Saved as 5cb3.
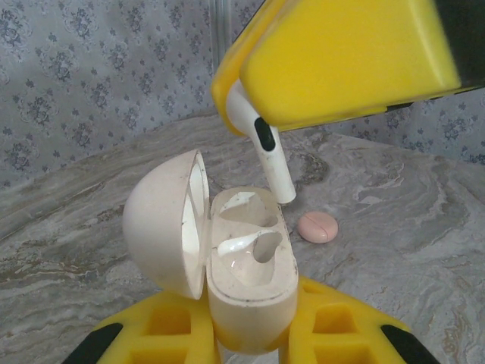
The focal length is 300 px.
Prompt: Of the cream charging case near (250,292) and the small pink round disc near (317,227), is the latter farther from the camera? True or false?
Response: true

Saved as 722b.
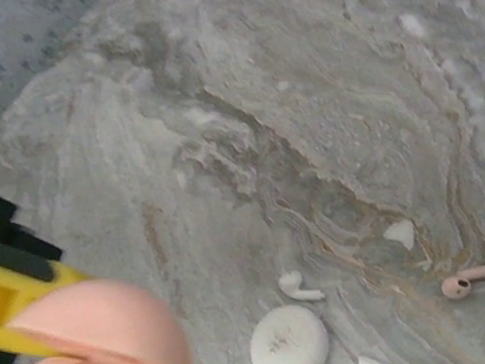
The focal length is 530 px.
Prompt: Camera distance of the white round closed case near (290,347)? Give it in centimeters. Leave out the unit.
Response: 30.2

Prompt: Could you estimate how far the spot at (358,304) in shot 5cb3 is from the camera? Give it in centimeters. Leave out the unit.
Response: 6.9

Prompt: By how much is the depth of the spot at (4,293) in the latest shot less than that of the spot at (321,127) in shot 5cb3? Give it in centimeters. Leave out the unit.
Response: 58.0

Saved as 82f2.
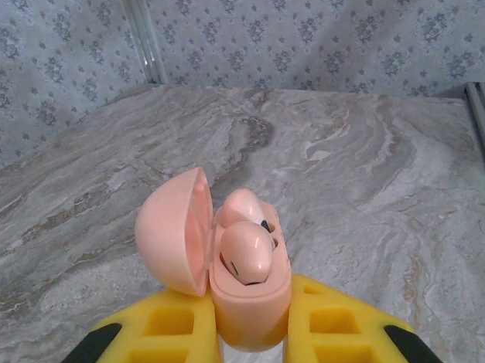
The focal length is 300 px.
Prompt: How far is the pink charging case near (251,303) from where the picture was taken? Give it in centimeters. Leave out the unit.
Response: 6.6

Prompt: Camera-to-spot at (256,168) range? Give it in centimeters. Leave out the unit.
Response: 42.6

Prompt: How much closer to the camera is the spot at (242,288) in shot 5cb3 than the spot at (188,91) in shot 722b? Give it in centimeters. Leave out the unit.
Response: 45.0

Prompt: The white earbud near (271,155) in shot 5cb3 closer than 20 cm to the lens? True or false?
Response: true

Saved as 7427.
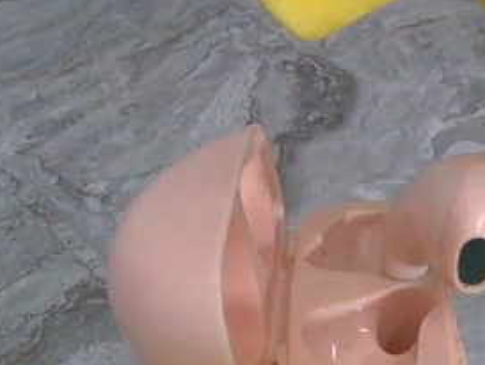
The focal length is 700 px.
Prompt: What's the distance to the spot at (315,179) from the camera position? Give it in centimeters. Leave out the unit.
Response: 41.6

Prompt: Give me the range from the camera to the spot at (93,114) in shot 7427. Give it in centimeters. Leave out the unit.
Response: 51.1

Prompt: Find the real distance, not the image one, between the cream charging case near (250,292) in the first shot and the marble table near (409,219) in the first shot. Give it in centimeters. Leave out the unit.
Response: 41.4

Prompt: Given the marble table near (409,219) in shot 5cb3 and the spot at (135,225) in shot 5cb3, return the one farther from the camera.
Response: marble table near (409,219) in shot 5cb3

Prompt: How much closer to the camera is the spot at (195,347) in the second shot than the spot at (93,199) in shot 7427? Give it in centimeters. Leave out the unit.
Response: 7.2

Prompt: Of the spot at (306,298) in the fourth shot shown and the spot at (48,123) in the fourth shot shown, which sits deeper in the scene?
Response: spot at (48,123) in the fourth shot shown

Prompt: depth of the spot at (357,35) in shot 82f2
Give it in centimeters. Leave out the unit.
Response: 59.1

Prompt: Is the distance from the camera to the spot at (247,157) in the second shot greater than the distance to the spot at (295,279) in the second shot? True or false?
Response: true

